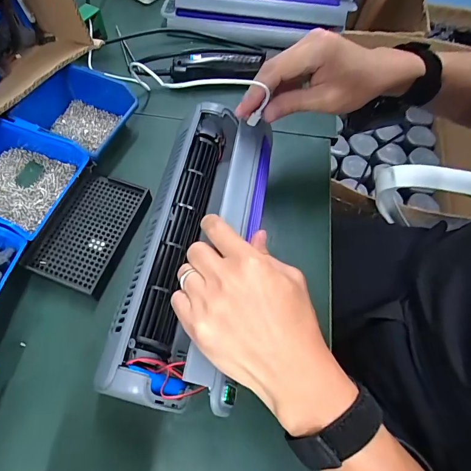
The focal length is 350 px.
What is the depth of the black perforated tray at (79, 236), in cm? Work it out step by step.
Edge pixels: (115, 179), (58, 283)
Actual span ≈ 13.6 cm
Apparent span = √((115 − 58)² + (283 − 179)²) = 119 px
Depth = focal length × actual span ÷ apparent span = 350 × 13.6 ÷ 119 = 40.0 cm
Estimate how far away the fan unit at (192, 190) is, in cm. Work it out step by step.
Edge pixels: (229, 108), (143, 406)
Actual span ≈ 31.7 cm
Apparent span = √((229 − 143)² + (406 − 108)²) = 310 px
Depth = focal length × actual span ÷ apparent span = 350 × 31.7 ÷ 310 = 35.8 cm
